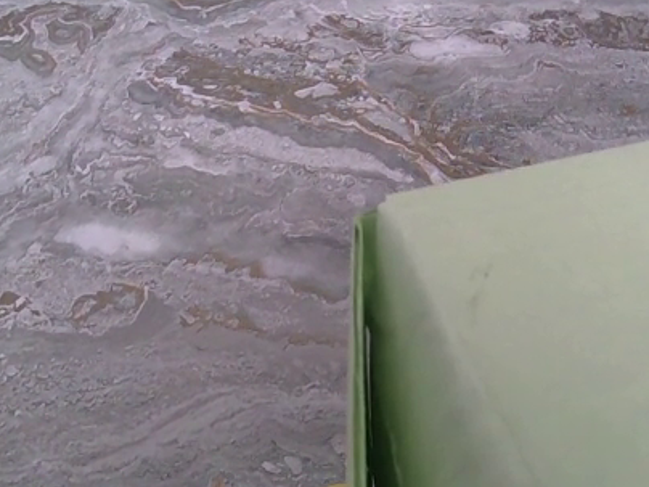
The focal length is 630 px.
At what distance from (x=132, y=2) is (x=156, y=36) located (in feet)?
0.092

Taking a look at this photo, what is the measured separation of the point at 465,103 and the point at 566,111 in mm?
40

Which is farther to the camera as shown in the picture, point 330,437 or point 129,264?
point 129,264

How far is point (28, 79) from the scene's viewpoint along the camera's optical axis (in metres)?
0.260

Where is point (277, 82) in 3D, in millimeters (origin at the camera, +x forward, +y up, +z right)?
(256, 63, -18)

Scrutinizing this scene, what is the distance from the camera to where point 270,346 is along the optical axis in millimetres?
184

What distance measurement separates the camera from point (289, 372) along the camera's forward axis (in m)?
0.178

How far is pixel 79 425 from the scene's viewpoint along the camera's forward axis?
171 mm

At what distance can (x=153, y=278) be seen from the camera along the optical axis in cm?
20.0

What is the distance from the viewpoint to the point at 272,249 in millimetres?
205

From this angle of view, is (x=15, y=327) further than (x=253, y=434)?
Yes

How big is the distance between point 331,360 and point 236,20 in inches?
6.66

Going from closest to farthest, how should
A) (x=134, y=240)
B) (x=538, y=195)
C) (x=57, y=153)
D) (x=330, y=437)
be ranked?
(x=538, y=195) < (x=330, y=437) < (x=134, y=240) < (x=57, y=153)

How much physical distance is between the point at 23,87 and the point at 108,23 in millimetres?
48

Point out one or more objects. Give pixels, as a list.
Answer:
- paper box (620, 360)

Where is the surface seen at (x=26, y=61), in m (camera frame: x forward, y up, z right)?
(0.267, 0.072, -0.118)

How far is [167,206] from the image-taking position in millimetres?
218

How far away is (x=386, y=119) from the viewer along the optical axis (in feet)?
0.792
